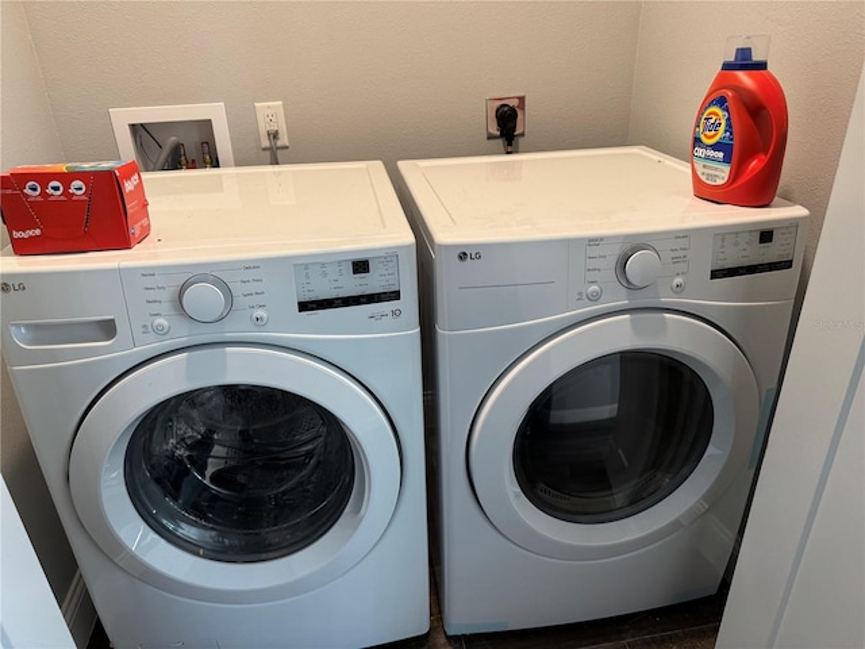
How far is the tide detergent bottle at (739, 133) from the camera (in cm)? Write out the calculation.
Edges: (752, 37), (731, 205)
True size ~ 26.1 cm
Size in pixels = sqrt((752 - 731)**2 + (205 - 37)**2) = 169 px
Focal length ~ 640 px
Depth = focal length * true size / size in pixels = 640 * 26.1 / 169 = 98.8 cm
